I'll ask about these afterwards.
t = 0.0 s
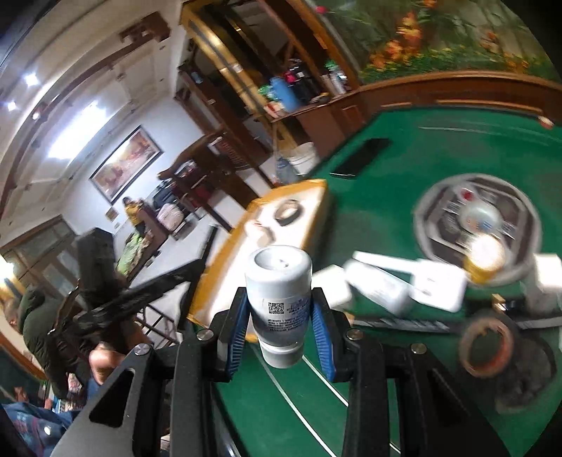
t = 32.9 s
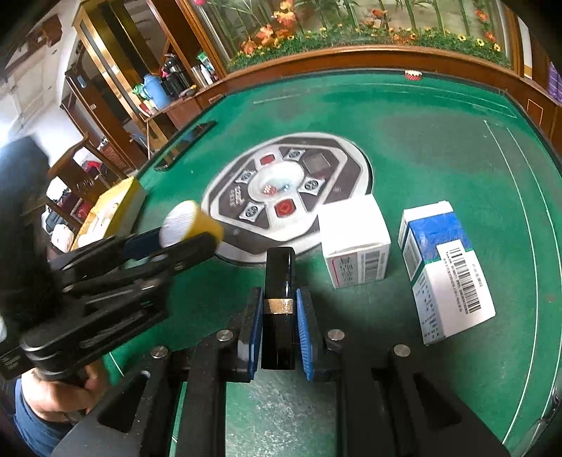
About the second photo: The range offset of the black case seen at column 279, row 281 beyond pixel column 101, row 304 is 5.6 cm.
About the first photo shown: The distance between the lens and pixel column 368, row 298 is 20.5 cm.
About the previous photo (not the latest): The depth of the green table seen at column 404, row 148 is 38.2 cm.
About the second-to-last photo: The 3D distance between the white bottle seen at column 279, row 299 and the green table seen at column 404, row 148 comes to 44.8 cm.
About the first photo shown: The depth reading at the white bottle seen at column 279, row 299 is 9.9 cm.
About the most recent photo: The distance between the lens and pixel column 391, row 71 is 33.3 cm.
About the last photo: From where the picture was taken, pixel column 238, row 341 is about 7.7 cm away.
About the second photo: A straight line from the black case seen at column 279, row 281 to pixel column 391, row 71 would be 51.9 cm long.
